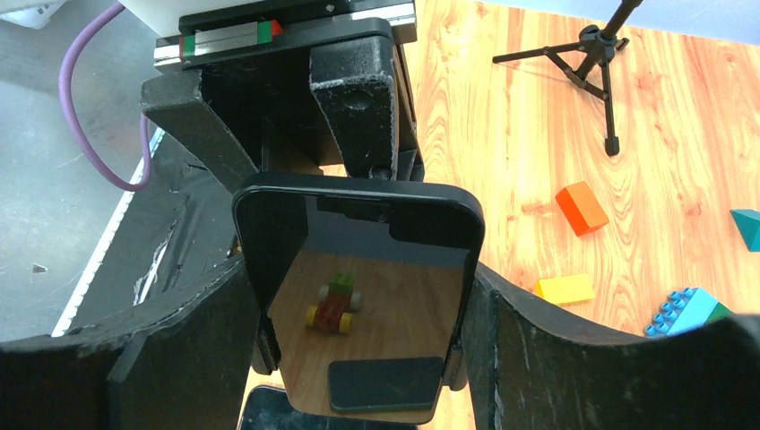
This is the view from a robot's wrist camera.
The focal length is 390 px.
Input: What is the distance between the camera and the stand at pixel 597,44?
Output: Around 16.9 inches
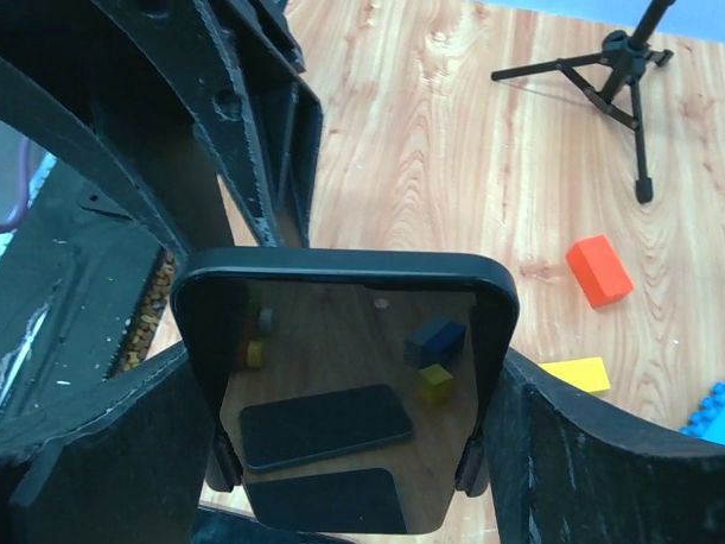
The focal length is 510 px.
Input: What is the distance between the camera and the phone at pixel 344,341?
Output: Around 4.4 inches
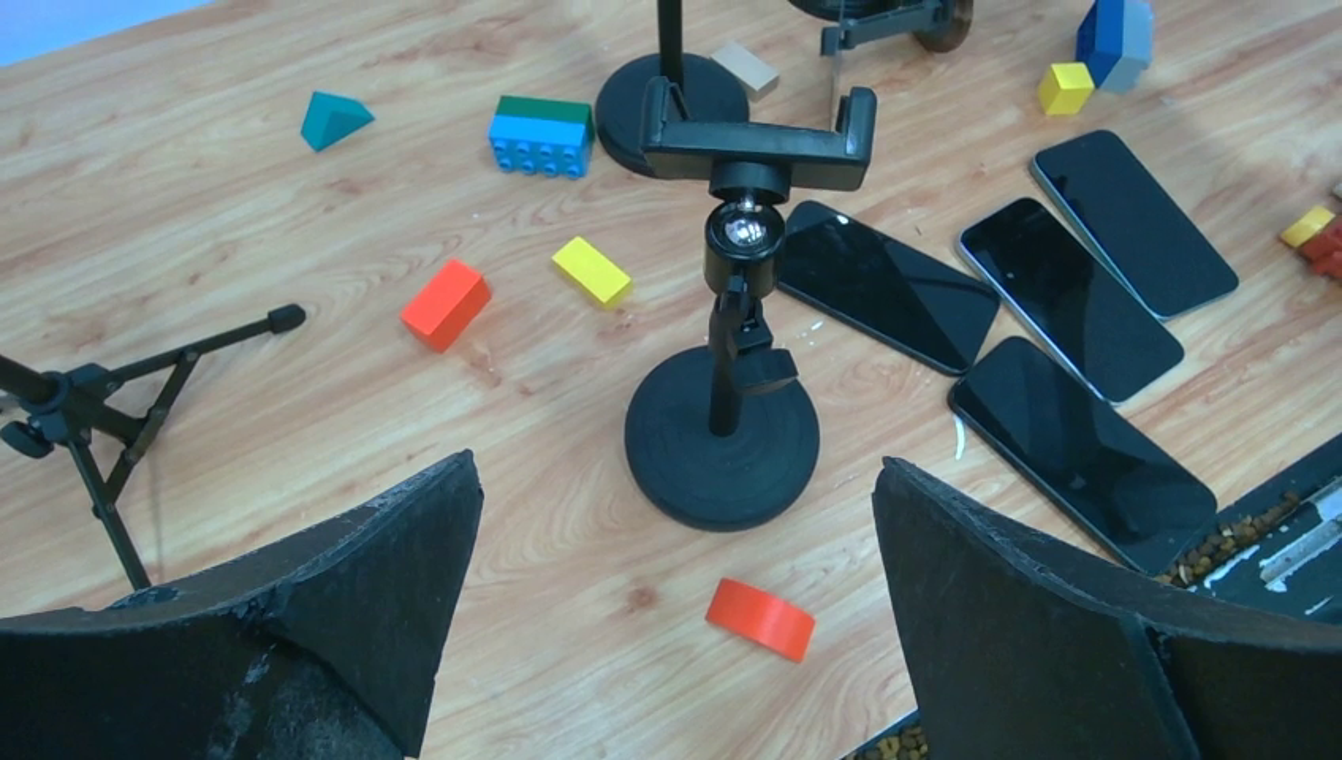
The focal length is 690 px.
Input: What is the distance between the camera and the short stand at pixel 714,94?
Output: Around 19.3 inches
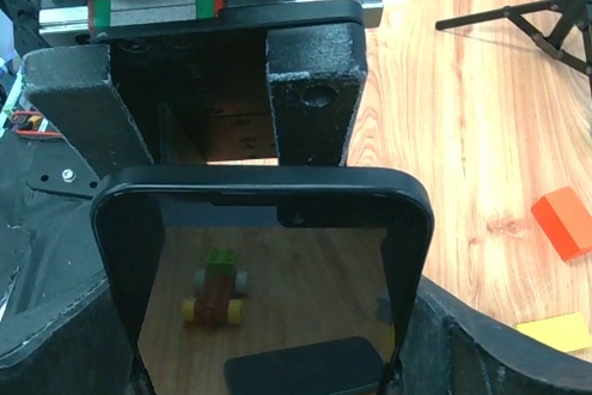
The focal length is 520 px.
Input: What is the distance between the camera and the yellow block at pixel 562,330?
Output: Around 14.4 inches
